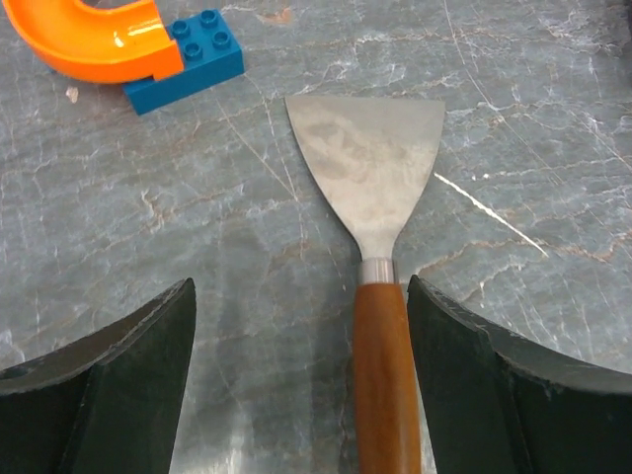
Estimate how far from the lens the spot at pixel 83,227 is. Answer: 20.5 centimeters
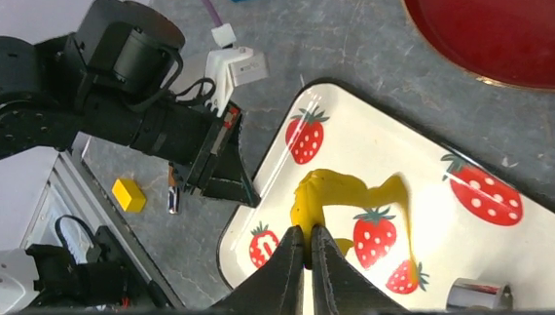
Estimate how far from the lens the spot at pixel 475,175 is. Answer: 34.5 centimeters
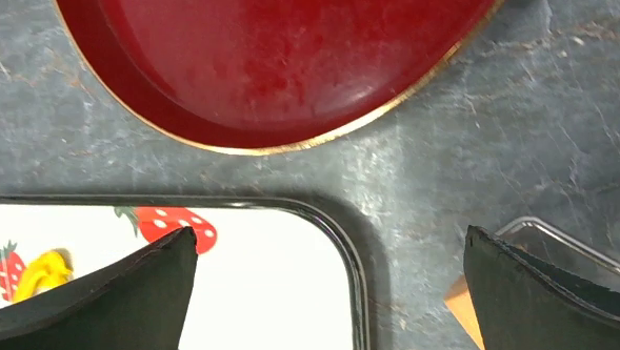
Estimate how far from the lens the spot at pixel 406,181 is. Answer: 21.8 centimeters
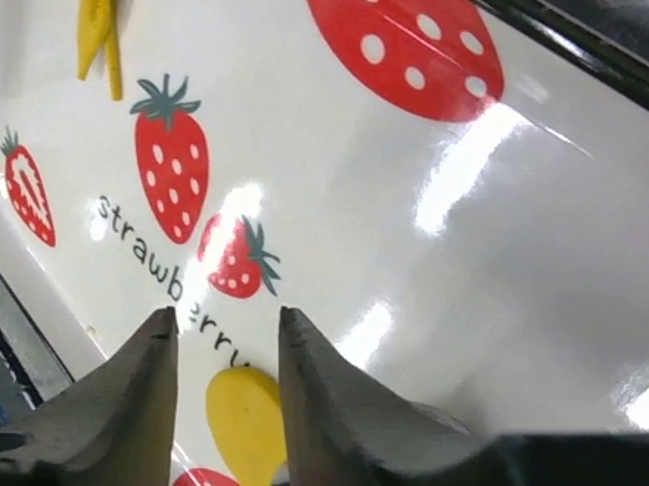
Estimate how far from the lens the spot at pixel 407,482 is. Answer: 4.8 centimeters
